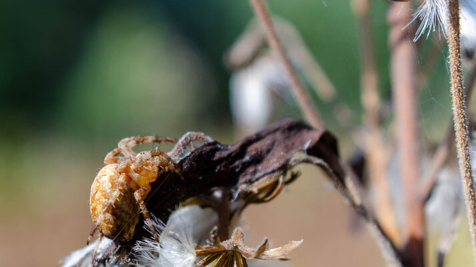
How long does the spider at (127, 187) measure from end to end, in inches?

about 0.6 inches

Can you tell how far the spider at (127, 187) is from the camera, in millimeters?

about 94 millimeters

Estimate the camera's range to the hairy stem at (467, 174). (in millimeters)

about 91 millimeters

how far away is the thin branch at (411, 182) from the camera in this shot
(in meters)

about 0.132 meters

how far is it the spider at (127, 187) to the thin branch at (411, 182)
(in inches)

about 2.2 inches

